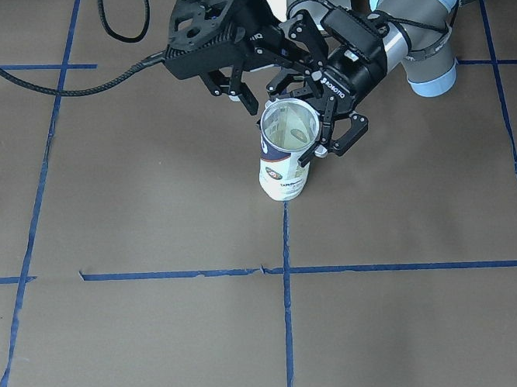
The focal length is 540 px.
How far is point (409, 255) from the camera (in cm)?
85.3
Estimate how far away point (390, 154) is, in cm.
92.6
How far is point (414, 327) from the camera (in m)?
0.81
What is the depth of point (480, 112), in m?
0.97
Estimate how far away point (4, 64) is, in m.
0.96
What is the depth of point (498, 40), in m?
1.05
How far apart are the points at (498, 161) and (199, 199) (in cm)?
51.6
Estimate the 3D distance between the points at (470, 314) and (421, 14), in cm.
44.4
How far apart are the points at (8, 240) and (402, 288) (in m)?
0.62
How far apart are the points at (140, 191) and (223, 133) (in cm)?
17.1
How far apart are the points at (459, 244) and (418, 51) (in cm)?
31.1
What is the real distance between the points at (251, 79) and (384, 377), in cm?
56.4
